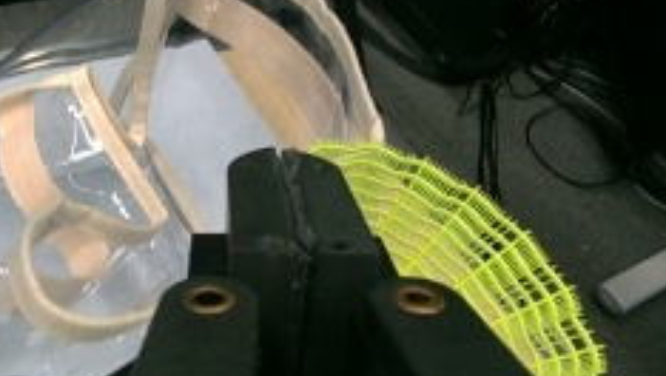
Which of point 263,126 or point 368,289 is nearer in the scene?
point 368,289

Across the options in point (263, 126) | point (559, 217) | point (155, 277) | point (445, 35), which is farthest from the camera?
point (445, 35)

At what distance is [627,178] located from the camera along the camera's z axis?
1684 millimetres

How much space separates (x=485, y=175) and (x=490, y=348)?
4.895 feet

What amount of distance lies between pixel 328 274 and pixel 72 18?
297 mm

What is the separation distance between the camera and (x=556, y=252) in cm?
144.8

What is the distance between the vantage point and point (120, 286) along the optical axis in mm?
380

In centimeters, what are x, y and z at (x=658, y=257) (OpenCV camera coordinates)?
(69.6, 15.0, 148.8)

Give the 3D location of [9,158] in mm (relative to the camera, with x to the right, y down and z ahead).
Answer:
(-169, -15, 301)

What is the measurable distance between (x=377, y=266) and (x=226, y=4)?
282mm

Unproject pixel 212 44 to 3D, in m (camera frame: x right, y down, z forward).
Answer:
(-0.112, -0.133, 0.560)

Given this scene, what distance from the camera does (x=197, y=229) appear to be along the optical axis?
41.7 cm

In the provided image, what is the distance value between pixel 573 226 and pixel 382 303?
5.036ft

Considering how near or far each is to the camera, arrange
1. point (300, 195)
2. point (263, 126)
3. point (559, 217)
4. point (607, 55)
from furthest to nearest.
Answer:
point (607, 55) → point (559, 217) → point (263, 126) → point (300, 195)

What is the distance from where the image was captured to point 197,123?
48.0 centimetres

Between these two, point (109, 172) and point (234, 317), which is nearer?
point (234, 317)

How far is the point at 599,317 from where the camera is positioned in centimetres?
137.1

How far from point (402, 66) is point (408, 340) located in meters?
1.66

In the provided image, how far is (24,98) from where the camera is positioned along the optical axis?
31.0cm

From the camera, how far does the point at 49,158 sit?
32.7 cm

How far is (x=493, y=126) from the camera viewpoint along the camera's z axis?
1638 millimetres

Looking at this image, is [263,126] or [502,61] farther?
[502,61]

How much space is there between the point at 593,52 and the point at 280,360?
201.9cm
